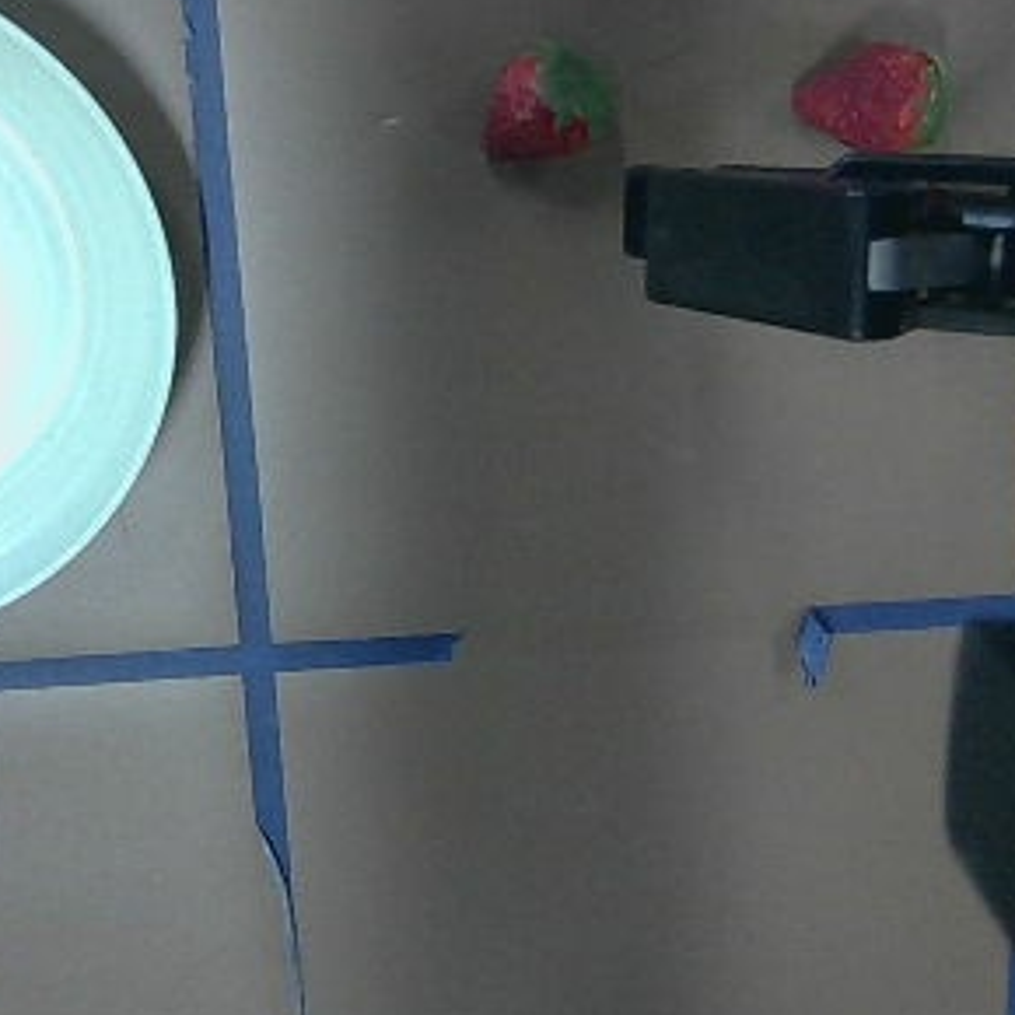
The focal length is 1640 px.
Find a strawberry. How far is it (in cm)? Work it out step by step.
Location: (883, 96)
Edges: (792, 98), (946, 98)
Span in the image = 946 − 792 = 154 px
True span ≈ 3.9 cm
Depth = focal length × true span / span in the image = 1640 × 3.9 / 154 = 41.5 cm
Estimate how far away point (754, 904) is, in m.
0.525
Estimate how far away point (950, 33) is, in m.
0.450
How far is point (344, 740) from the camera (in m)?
0.509
